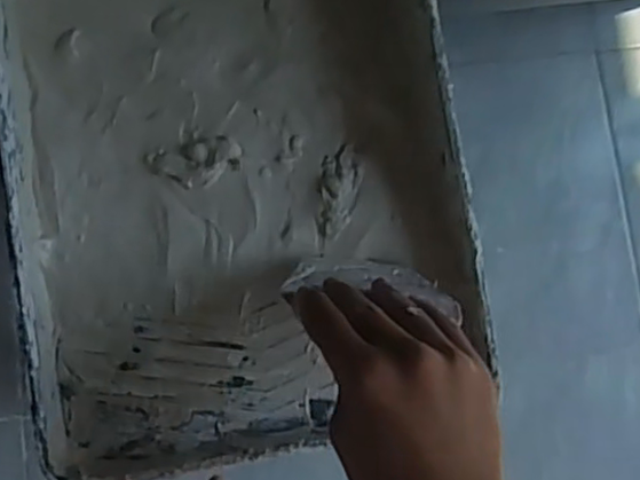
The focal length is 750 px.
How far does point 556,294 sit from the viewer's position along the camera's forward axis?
0.974m

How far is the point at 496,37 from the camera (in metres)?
1.012

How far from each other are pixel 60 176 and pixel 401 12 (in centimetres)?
25.5

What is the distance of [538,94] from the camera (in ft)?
3.352

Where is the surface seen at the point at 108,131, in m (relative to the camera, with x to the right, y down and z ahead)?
(-0.140, -0.072, 0.481)

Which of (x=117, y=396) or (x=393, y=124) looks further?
(x=393, y=124)

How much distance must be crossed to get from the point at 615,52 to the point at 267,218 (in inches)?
29.14

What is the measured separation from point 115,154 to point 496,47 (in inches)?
26.56

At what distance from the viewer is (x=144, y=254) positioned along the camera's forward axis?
46.6 centimetres

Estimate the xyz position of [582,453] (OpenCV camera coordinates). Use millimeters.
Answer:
(314, 258, 951)

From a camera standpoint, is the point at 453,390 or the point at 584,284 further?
the point at 584,284

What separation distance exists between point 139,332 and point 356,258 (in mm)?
145

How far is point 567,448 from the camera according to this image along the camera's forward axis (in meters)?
0.948

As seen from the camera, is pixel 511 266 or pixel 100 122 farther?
pixel 511 266

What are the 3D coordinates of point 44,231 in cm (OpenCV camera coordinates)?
(-17.2, -0.5, 45.2)

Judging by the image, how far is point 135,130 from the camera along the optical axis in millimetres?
482

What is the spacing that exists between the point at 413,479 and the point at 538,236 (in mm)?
703

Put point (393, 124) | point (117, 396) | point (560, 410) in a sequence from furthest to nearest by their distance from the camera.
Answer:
point (560, 410), point (393, 124), point (117, 396)

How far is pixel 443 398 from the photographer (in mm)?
342

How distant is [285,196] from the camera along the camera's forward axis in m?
0.485

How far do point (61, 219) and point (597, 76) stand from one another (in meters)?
0.808

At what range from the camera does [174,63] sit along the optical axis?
0.492 m

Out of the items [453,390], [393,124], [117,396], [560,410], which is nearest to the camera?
[453,390]
